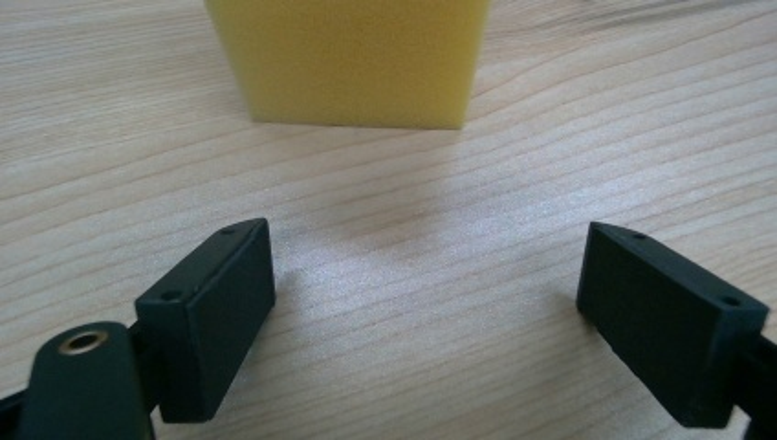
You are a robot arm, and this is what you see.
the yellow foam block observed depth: 108mm
